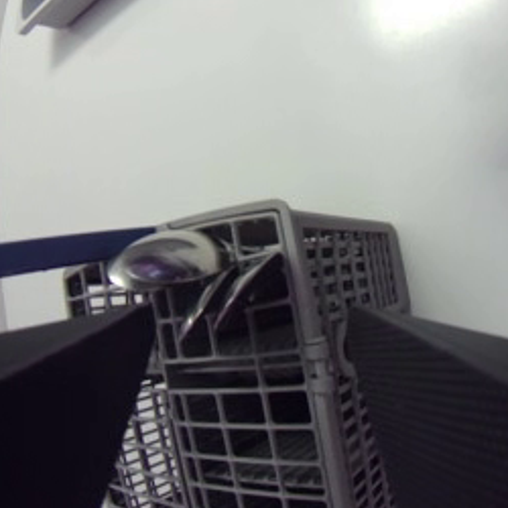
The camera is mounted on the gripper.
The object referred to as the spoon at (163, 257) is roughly 4.1 cm long.
